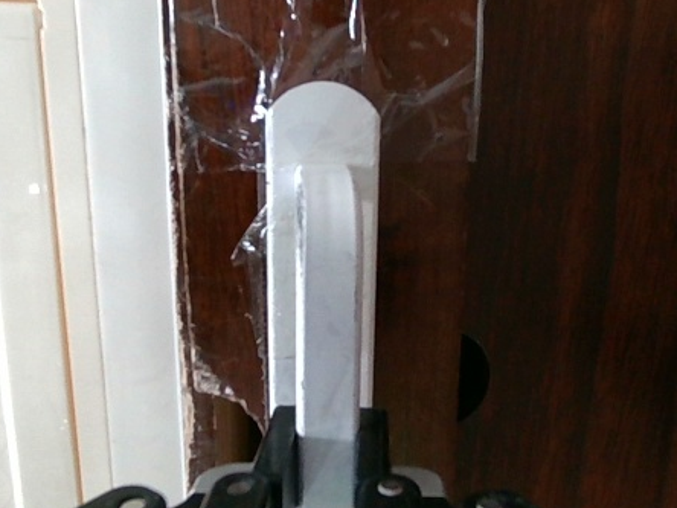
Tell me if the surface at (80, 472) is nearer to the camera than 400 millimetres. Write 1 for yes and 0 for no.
1
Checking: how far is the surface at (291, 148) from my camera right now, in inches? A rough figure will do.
The camera is 6 inches from the surface at (291, 148).
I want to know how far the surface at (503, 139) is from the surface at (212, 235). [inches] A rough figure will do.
Somewhere around 4 inches.
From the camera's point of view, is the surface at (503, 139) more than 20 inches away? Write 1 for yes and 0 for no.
0
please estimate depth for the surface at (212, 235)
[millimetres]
The depth is 162 millimetres.
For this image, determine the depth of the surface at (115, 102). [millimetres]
Depth: 200 millimetres.
